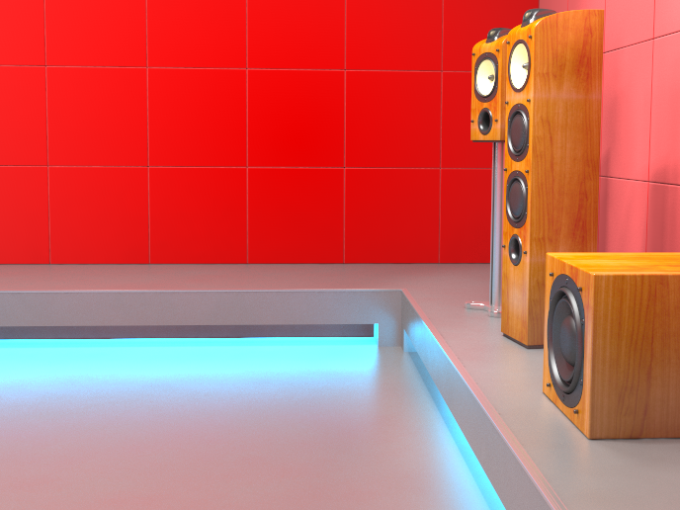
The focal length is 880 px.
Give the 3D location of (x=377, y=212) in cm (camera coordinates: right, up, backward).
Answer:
(19, 22, -455)

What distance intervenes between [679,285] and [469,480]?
2.63 ft

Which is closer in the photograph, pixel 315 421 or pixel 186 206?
pixel 315 421

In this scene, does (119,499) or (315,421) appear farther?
(315,421)

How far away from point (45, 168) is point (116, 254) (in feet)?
1.82

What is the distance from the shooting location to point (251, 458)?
2.49 meters

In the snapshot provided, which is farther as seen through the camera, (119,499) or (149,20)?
(149,20)

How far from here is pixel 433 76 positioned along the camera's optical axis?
14.7ft

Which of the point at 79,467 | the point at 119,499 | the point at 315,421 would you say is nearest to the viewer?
the point at 119,499

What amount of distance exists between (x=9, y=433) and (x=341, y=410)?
1028mm

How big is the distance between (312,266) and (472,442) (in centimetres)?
231

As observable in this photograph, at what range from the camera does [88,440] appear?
2632 millimetres

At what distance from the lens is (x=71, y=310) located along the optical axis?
147 inches

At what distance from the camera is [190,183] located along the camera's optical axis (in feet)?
14.7

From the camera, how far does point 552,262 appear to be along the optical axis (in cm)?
214

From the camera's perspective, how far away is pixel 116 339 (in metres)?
3.94

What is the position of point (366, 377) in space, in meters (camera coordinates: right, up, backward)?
(0.10, -0.46, -3.33)

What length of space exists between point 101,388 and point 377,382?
99cm

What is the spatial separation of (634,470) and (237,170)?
3.10m

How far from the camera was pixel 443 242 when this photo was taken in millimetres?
4585

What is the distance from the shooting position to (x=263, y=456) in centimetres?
250

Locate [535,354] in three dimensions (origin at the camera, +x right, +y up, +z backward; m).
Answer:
(0.59, -0.30, -2.65)

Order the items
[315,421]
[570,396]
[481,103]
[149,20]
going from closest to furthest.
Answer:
[570,396] < [315,421] < [481,103] < [149,20]
